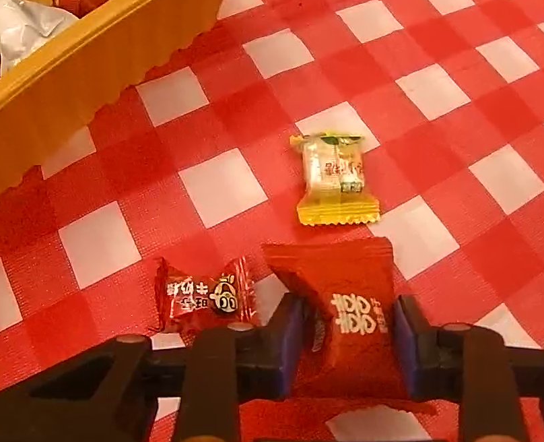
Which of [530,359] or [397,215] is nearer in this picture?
[530,359]

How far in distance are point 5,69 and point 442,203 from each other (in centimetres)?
20.7

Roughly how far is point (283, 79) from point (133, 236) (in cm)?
10.0

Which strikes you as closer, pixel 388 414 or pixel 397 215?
pixel 388 414

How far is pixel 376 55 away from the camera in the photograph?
0.779 feet

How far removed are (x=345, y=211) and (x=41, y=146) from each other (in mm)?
131

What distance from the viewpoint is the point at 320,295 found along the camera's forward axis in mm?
147

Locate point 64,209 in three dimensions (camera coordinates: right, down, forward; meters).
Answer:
(-0.087, -0.003, 0.198)

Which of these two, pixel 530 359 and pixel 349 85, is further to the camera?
pixel 349 85

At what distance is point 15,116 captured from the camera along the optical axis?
168 millimetres

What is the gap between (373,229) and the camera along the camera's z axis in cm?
19.5

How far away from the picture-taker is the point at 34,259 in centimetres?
18.9

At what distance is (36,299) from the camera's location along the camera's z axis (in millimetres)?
182

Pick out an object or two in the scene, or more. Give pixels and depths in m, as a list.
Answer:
- red packet (347, 319): 0.145 m

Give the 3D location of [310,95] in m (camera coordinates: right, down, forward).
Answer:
(0.017, -0.057, 0.226)

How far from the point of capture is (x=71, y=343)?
0.575 feet

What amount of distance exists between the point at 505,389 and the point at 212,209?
14.4cm

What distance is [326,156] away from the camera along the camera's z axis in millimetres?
197
